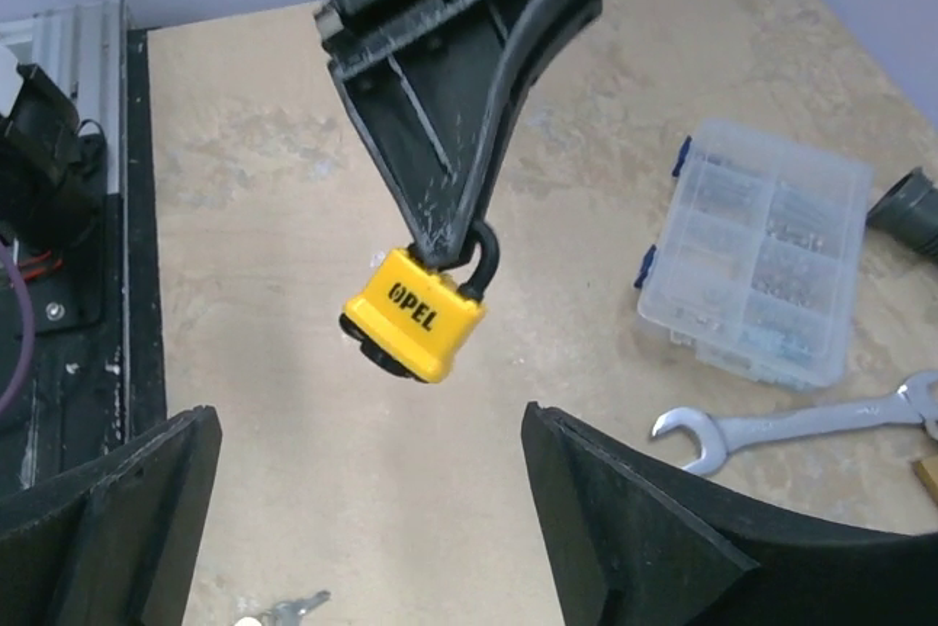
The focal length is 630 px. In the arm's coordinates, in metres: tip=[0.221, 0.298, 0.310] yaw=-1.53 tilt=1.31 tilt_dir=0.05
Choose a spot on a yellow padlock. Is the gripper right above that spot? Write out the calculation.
Yellow padlock: at (413, 314)
Going straight down, the gripper lands at: (386, 599)
Offset right in the image ~ 0.015 m
Offset up in the image ~ 0.076 m
Image right, in the arm's axes = (cos(yaw), sin(yaw)) = (cos(-1.53), sin(-1.53)) = (0.041, -0.999)
Image up, in the arm's axes = (-sin(yaw), cos(yaw)) = (0.999, 0.041)
Move = offset right * image right + offset up * image up = 0.015 * (0.041, -0.999) + 0.076 * (0.999, 0.041) = (0.077, -0.012) m
New position = tip + move = (0.221, 0.298) + (0.077, -0.012) = (0.298, 0.286) m
Length of the move = sqrt(0.077**2 + (-0.012)**2) = 0.078 m
Lined up (within 0.02 m)? 0.078 >= 0.02, so no
